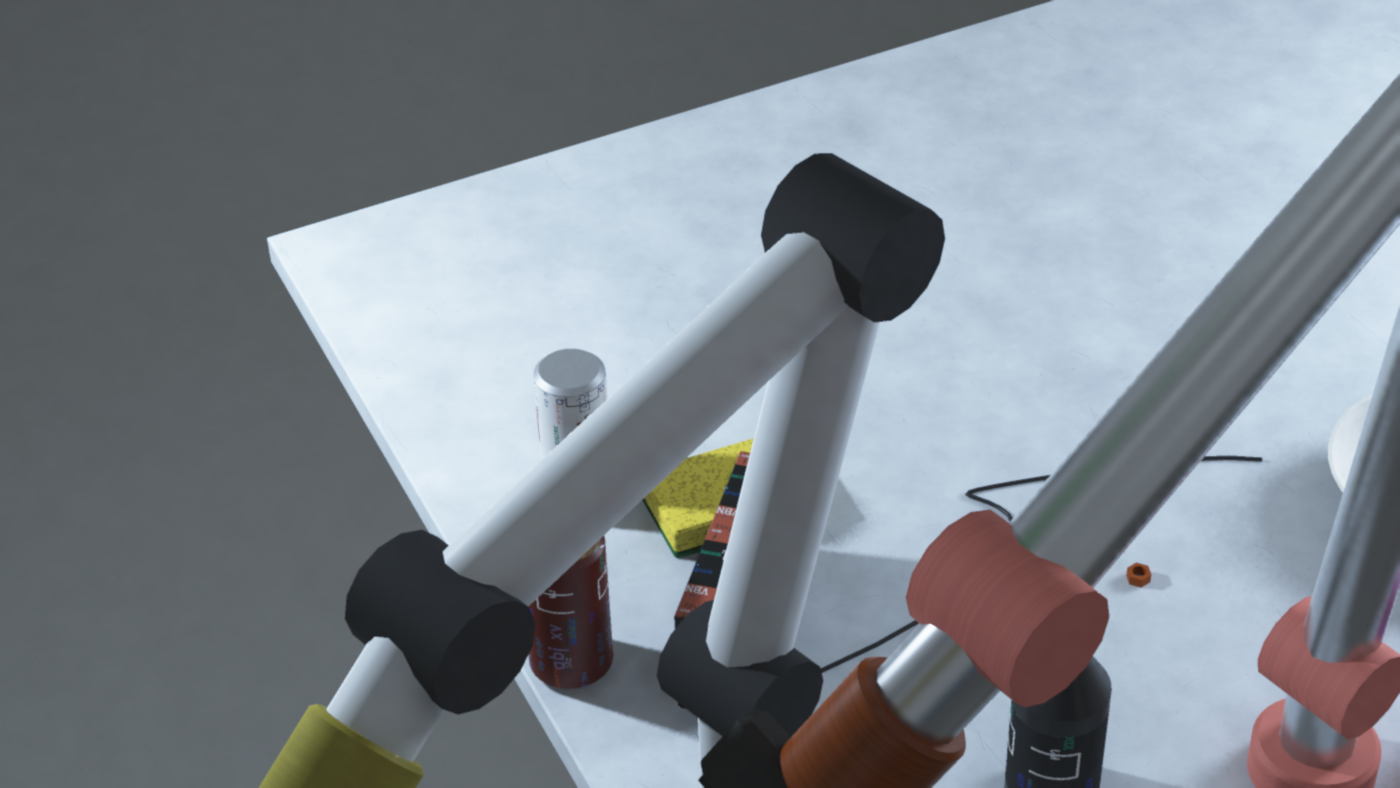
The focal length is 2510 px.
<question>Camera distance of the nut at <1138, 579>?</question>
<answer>1.83 m</answer>
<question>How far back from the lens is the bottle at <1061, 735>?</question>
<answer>1.61 m</answer>
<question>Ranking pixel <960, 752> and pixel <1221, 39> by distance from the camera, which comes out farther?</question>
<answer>Pixel <1221, 39></answer>
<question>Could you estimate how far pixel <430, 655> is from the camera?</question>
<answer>1.28 m</answer>
